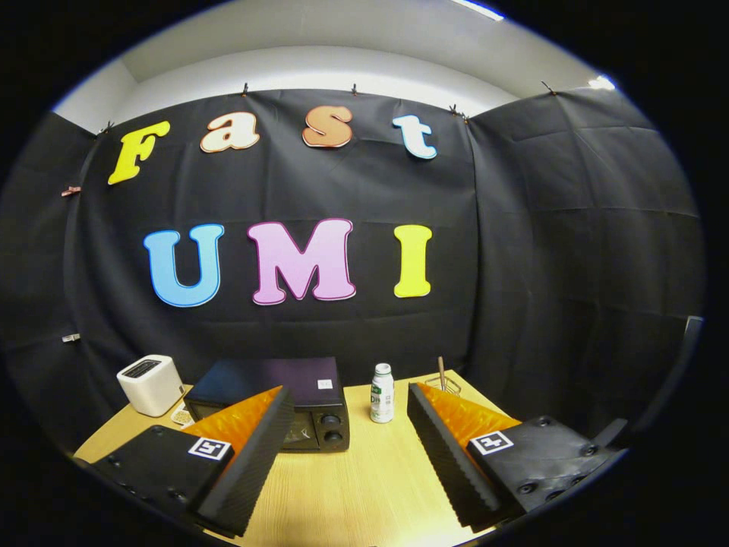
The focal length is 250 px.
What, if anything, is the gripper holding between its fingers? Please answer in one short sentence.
The gripper is not holding anything.

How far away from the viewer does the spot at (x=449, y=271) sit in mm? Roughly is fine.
1053 millimetres.

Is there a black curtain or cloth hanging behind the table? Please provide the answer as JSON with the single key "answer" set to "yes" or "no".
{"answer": "yes"}

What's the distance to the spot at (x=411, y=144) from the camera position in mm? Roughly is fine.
1062 millimetres.

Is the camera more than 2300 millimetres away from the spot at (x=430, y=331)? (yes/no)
No.

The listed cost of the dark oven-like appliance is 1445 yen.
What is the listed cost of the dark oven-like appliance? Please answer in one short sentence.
The listed cost of the appliance is 1445 yen.

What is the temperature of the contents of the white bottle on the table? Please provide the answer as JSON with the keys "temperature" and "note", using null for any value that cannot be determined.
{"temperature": null, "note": "The temperature of the bottle's contents cannot be determined from the photo."}

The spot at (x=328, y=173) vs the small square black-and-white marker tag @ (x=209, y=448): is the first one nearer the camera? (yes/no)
No.

